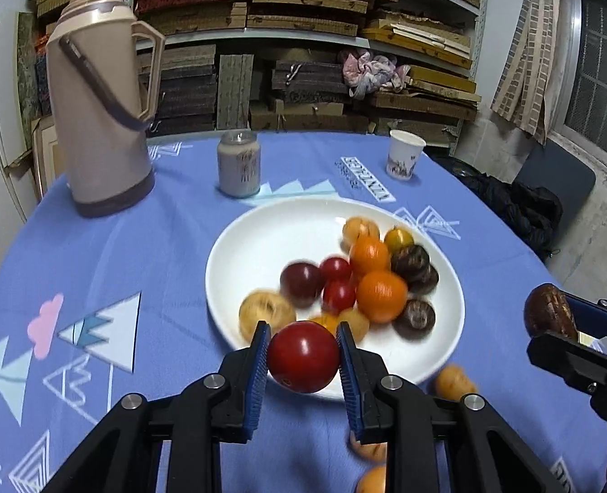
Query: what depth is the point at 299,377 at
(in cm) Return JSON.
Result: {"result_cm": 9.7}
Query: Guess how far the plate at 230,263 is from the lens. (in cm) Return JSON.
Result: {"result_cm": 27.2}
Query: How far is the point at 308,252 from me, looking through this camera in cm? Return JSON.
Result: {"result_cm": 32.0}
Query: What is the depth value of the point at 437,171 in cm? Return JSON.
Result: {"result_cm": 57.0}
